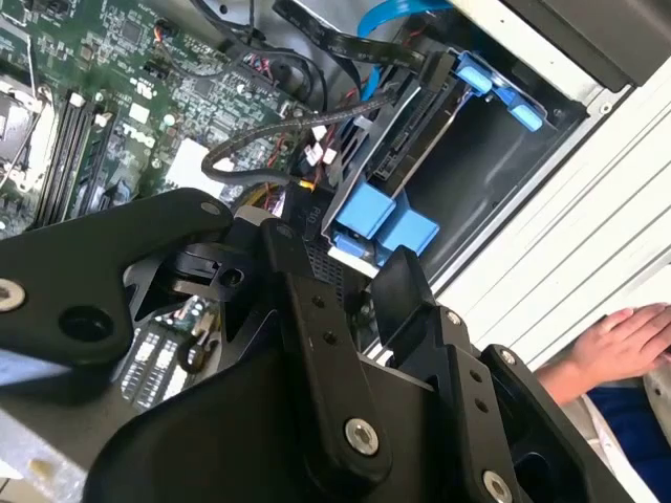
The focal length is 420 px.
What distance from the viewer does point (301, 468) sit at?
64mm

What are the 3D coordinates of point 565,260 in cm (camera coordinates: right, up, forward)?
(23.6, -1.1, 42.0)

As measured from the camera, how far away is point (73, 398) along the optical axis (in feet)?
0.205

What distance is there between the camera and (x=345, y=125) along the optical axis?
0.265m

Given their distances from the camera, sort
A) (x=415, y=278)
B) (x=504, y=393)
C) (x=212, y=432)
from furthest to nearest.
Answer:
1. (x=415, y=278)
2. (x=504, y=393)
3. (x=212, y=432)

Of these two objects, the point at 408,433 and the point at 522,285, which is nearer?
the point at 408,433

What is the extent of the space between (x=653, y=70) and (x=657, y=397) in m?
0.739

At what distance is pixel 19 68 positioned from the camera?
1.023 ft

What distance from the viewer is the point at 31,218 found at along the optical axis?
0.377m

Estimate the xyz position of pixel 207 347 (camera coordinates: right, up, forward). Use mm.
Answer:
(-124, -96, 407)

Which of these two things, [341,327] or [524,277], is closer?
[341,327]

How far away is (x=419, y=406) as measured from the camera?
8.8 cm

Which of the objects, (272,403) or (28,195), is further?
(28,195)

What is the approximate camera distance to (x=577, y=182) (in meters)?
0.375

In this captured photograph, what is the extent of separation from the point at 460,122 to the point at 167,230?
0.262m

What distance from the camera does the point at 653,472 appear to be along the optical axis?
2.145 feet

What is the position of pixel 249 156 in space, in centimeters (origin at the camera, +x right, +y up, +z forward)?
(-7.1, 7.7, 34.5)

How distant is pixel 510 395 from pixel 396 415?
4.2 cm

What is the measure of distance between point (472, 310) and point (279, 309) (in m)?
0.406

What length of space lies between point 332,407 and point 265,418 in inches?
0.45

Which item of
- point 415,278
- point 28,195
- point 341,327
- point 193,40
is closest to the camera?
point 341,327

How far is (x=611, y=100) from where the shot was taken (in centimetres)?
17.6

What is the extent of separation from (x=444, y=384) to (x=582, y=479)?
1.30 inches
